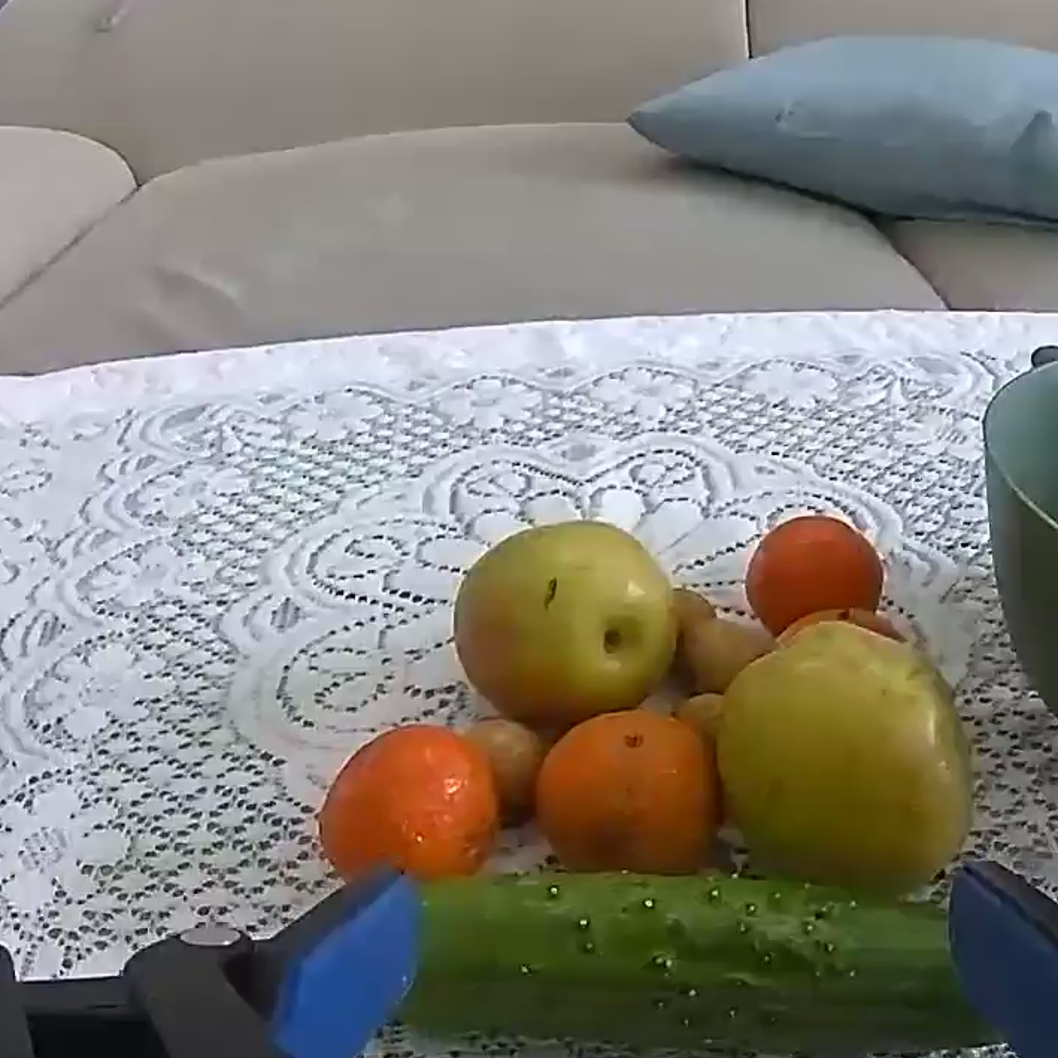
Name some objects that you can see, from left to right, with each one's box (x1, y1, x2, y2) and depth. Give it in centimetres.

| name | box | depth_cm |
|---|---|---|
| green cucumber | [398, 871, 997, 1055] | 22.3 |
| yellow-green apple | [454, 521, 677, 730] | 29.6 |
| yellow-green apple | [716, 624, 971, 892] | 25.1 |

